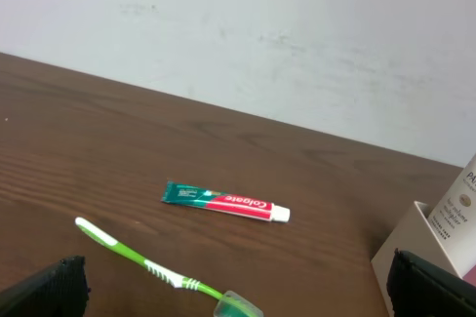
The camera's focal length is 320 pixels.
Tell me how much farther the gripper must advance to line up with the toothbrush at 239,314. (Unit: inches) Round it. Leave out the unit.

4

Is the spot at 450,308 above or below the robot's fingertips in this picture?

Below

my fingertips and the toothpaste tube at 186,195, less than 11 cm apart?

No

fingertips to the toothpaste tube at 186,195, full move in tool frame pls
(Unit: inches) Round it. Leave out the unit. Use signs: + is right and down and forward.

[-2, 5, 9]

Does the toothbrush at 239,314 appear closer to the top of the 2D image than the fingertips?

No

